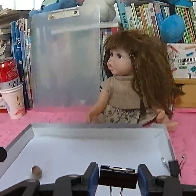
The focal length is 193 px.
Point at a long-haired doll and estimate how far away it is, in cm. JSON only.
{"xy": [132, 86], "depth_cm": 43.5}
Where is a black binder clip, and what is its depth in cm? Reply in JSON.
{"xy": [118, 176], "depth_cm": 12.9}
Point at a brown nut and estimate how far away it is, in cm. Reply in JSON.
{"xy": [36, 170], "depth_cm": 29.5}
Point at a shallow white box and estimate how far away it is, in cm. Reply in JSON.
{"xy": [94, 143], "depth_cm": 39.5}
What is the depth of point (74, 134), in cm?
41.3
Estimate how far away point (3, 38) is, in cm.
49.4
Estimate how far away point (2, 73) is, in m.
0.46
